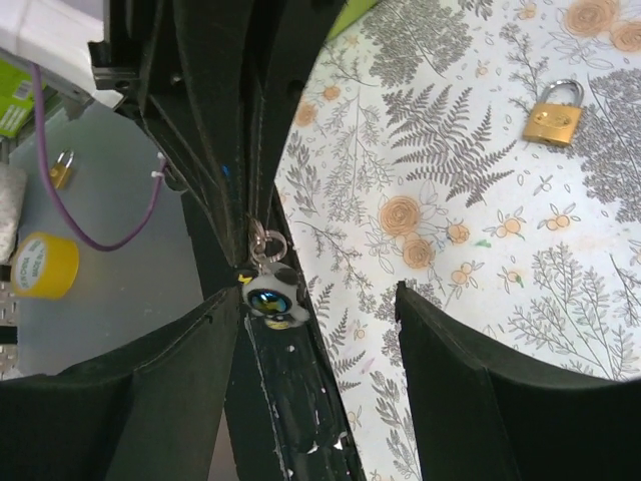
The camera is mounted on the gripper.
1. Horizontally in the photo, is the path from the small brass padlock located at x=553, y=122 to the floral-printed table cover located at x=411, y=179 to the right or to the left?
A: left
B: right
A: left
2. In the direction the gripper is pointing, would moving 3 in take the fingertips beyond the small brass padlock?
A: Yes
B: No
B: No
